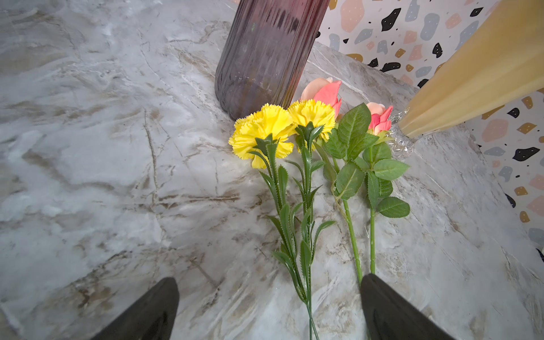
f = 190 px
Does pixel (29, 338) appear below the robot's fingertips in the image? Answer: Yes.
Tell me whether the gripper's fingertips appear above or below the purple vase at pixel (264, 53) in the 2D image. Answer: In the 2D image, the gripper's fingertips are below the purple vase at pixel (264, 53).
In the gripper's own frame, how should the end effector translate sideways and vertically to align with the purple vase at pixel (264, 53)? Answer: Go 0.4cm left and 10.5cm up.
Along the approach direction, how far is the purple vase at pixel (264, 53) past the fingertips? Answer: Roughly 16.0cm ahead of the tips.
